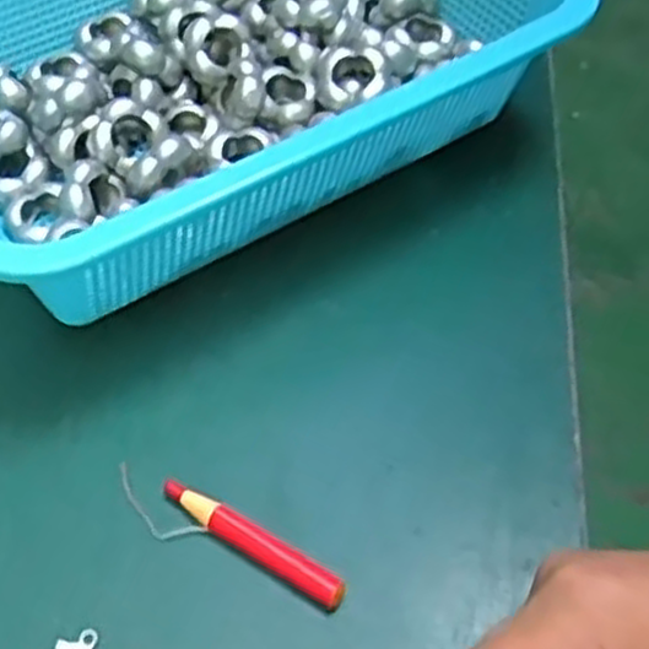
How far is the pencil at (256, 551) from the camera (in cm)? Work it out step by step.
Edge pixels: (164, 482), (342, 600)
True size parallel to the image plane ~ 6.7 cm
Apparent size = sqrt((342 - 164)**2 + (600 - 482)**2) = 214 px
Focal length ~ 930 px
Depth = focal length * true size / apparent size = 930 * 6.7 / 214 = 29.1 cm
